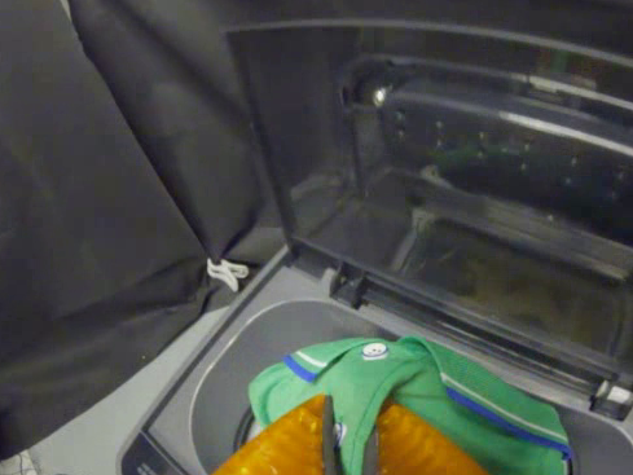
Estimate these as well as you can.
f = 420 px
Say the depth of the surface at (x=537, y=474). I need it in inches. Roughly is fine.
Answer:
4
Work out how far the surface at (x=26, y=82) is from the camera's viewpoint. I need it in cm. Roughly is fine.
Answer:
60
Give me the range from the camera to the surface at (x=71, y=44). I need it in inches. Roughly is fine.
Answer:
24
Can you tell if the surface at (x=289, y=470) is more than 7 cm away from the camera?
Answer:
Yes
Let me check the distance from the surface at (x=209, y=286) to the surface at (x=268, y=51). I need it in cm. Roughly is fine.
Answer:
110
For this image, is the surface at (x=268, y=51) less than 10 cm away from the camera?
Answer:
No
